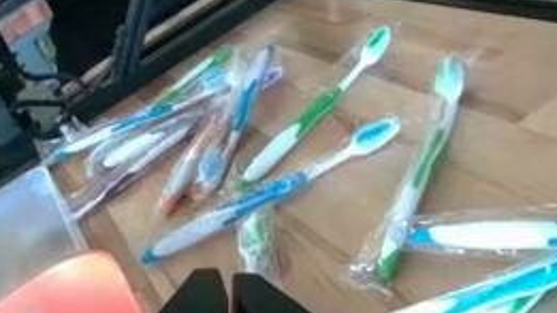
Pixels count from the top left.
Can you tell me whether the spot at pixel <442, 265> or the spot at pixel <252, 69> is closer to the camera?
Between the spot at pixel <252, 69> and the spot at pixel <442, 265>, the nearer to the camera turns out to be the spot at pixel <442, 265>.
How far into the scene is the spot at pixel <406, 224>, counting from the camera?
The distance between the lens and the spot at pixel <406, 224> is 0.372 meters.
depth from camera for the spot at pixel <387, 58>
The spot at pixel <387, 58> sits 0.554 meters from the camera.
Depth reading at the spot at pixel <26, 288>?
The distance from the camera to the spot at pixel <26, 288> is 0.328 meters.
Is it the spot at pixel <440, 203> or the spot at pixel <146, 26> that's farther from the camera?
Ranking the spot at pixel <440, 203> and the spot at pixel <146, 26> by depth, the farther comes out as the spot at pixel <146, 26>.
